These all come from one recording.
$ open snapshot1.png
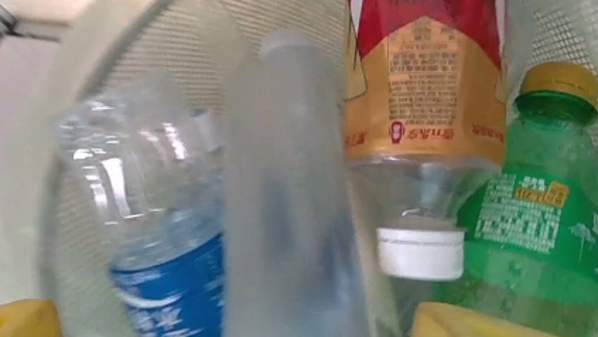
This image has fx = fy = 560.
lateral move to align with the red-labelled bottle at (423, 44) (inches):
2.5 right
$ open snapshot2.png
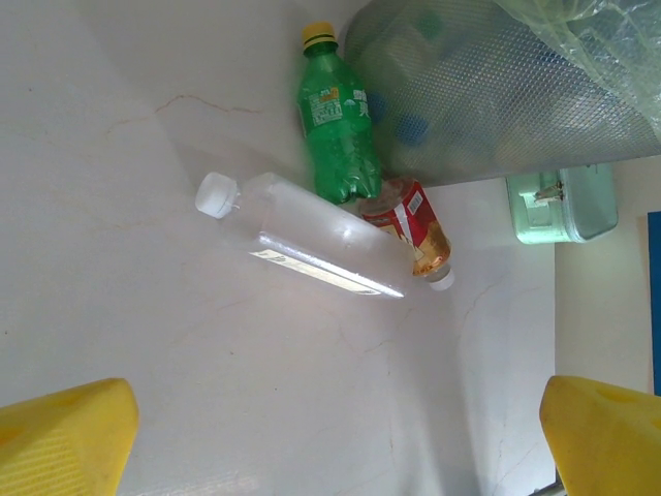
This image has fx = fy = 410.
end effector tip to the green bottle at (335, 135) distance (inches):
11.3
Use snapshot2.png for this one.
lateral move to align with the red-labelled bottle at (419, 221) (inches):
3.2 right
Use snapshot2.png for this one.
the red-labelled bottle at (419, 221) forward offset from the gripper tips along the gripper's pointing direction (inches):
11.8
